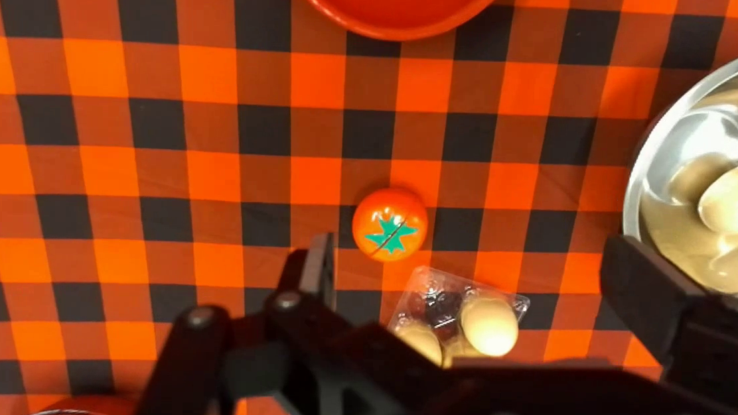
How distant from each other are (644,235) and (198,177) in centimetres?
36.1

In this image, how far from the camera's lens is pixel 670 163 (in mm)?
403

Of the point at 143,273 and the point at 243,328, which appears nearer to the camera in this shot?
the point at 243,328

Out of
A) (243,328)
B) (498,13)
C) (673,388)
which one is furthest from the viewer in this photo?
(498,13)

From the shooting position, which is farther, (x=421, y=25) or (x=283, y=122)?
(x=283, y=122)

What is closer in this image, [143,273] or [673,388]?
[673,388]

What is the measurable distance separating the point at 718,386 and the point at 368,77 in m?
0.321

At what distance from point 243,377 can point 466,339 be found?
1.108 ft

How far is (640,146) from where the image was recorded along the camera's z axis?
32.9 centimetres

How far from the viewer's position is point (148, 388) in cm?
8.9

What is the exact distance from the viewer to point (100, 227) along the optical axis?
414mm

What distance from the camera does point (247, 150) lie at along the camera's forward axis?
1.272 feet

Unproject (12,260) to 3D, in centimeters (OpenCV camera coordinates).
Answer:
(-30.7, 4.6, 42.5)

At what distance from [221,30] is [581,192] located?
1.039ft

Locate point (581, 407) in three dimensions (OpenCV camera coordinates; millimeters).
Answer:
(38, 36, 87)

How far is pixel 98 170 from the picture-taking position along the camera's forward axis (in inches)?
15.62

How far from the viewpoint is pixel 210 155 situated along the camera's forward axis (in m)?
0.391

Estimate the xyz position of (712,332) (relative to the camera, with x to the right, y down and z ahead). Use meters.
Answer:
(0.069, 0.025, 0.098)

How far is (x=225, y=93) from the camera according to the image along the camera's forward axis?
0.374m

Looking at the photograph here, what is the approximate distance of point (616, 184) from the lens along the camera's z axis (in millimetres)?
409

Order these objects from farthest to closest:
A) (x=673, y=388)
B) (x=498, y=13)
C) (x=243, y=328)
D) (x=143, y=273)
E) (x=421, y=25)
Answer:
1. (x=143, y=273)
2. (x=498, y=13)
3. (x=421, y=25)
4. (x=243, y=328)
5. (x=673, y=388)

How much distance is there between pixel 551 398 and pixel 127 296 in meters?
0.428

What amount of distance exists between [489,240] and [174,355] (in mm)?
356
